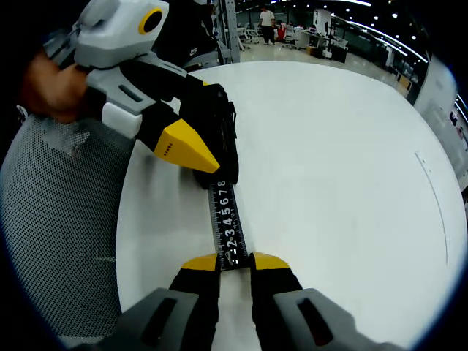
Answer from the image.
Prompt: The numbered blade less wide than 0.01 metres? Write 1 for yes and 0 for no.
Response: 0

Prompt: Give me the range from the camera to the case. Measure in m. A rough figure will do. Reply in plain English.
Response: It's roughly 0.12 metres from the lens.

